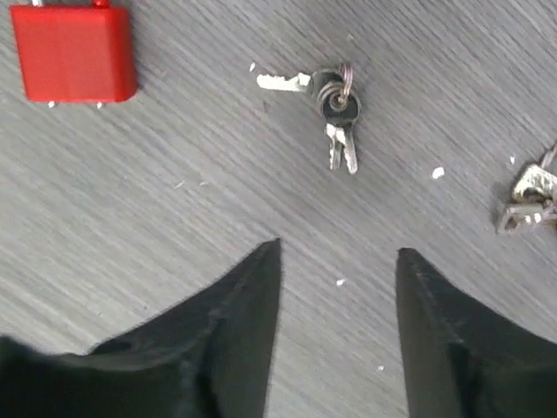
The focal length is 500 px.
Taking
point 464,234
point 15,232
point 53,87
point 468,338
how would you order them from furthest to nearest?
point 15,232 → point 464,234 → point 53,87 → point 468,338

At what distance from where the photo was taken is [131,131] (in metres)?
0.199

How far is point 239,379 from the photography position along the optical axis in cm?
9.6

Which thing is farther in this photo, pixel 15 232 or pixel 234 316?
pixel 15 232

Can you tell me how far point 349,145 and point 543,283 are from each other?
10.4 cm

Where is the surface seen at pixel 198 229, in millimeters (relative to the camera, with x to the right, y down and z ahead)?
(-32, 8, 212)

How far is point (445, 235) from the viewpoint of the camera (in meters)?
0.199

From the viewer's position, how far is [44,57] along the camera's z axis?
0.172m

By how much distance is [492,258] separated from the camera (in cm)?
20.1

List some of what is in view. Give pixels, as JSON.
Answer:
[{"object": "red cable lock", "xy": [72, 52]}]

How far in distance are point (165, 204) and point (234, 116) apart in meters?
0.047

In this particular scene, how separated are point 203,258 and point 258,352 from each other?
4.14 inches

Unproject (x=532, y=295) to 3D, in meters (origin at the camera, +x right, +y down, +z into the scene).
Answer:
(0.110, 0.038, 0.205)

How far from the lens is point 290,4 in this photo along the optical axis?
173 millimetres

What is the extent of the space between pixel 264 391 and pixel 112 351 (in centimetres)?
6.0

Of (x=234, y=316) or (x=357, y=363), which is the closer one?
(x=234, y=316)

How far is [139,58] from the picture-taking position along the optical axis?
18.7 cm

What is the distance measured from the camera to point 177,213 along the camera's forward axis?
0.210 meters
